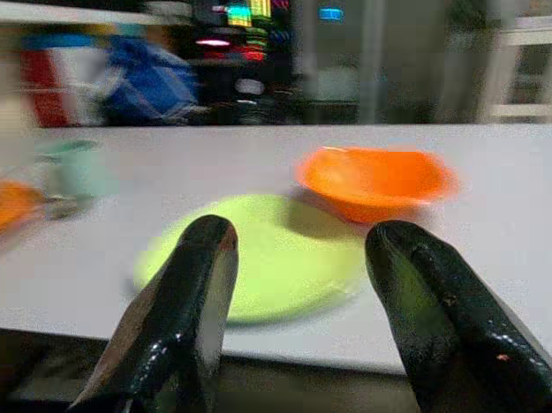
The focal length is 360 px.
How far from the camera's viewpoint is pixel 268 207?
45.9cm

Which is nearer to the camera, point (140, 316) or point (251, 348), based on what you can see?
point (140, 316)

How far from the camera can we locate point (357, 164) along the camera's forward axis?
0.51m

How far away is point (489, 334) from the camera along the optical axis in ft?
0.19

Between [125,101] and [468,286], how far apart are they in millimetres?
1095

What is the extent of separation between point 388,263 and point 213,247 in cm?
4.3

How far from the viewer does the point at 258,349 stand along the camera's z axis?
266 millimetres

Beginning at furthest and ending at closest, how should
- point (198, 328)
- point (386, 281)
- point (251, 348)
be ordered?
1. point (251, 348)
2. point (386, 281)
3. point (198, 328)

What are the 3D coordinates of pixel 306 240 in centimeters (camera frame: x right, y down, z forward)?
(3.3, 3.8, 39.9)

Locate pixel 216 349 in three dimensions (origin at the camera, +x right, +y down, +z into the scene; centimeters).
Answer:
(-1.3, 3.0, 7.6)

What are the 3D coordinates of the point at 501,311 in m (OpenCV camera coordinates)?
(0.039, 0.018, 0.063)

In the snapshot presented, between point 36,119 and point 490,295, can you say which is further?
point 36,119

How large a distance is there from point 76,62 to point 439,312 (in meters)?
1.18

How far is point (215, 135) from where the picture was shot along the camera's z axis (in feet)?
2.80

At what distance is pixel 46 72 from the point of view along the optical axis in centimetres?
96.9

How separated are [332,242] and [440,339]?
1.060 feet

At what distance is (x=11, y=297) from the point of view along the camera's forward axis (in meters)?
0.35

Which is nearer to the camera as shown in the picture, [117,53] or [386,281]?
[386,281]

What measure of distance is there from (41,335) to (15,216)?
249mm

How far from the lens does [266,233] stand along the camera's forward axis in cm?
41.7

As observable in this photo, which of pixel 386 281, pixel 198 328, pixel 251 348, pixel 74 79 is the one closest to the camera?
pixel 198 328

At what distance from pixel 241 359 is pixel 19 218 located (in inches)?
15.56

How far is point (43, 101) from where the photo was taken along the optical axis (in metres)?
1.00
